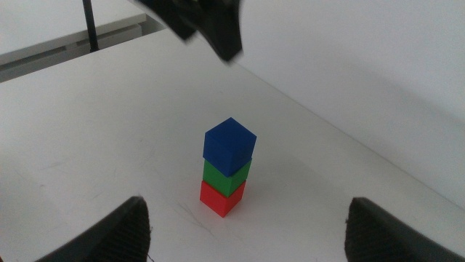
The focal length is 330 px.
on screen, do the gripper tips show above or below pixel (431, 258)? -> In the photo, the gripper tips are above pixel (431, 258).
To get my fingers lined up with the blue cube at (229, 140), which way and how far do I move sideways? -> The left/right displacement of the blue cube at (229, 140) relative to the tool tip is 1 centimetre to the left.
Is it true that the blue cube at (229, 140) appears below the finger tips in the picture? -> No.
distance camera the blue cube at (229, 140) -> The camera sees the blue cube at (229, 140) at a depth of 42 centimetres.
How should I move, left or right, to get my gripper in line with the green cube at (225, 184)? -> With the gripper as reference, the green cube at (225, 184) sits to the left.
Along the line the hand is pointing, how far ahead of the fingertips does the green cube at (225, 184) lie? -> For the fingertips to be even with the green cube at (225, 184), the arm must advance 31 centimetres.
